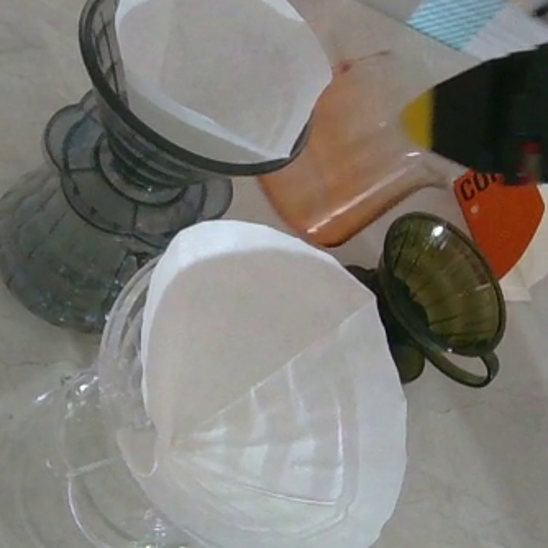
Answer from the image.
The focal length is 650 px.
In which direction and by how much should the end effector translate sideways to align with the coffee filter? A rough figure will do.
1 cm to the right
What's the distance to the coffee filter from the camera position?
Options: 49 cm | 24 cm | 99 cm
24 cm
